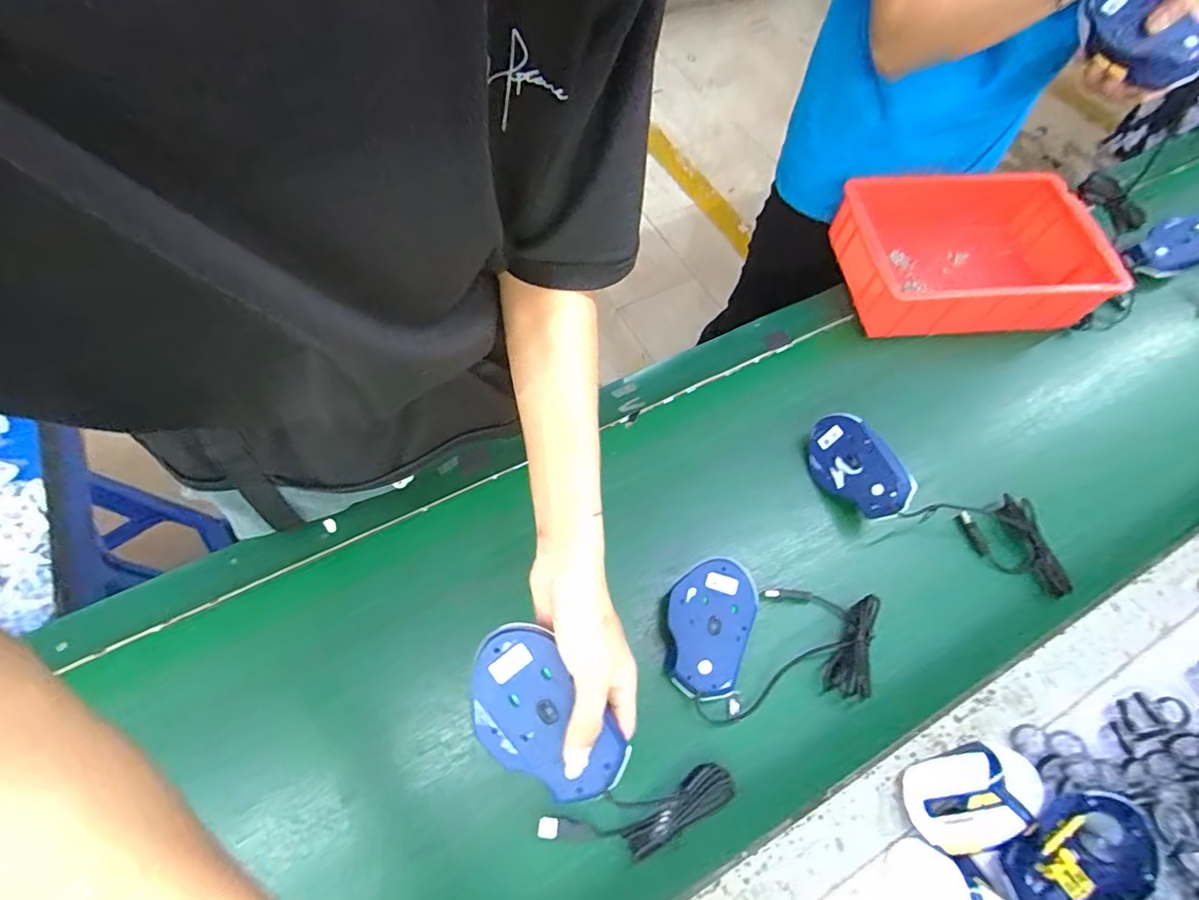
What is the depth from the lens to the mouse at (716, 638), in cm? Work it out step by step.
Edges: (729, 558), (690, 698)
Actual size parallel to the image plane ~ 13.4 cm
Size in the image = sqrt((729 - 690)**2 + (698 - 558)**2) = 145 px
Focal length ~ 530 px
Distance = focal length * actual size / size in the image = 530 * 13.4 / 145 = 49.0 cm
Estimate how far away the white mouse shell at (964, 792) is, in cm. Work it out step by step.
Edges: (909, 822), (1039, 775)
Actual size parallel to the image plane ~ 11.3 cm
Size in the image = sqrt((1039 - 909)**2 + (822 - 775)**2) = 138 px
Distance = focal length * actual size / size in the image = 530 * 11.3 / 138 = 43.4 cm
